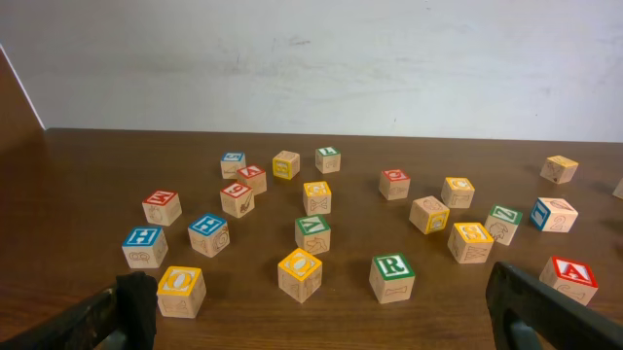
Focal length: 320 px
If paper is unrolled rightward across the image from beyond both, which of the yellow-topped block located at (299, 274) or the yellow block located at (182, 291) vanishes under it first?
the yellow block
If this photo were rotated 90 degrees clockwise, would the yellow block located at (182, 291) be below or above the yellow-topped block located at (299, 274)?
above
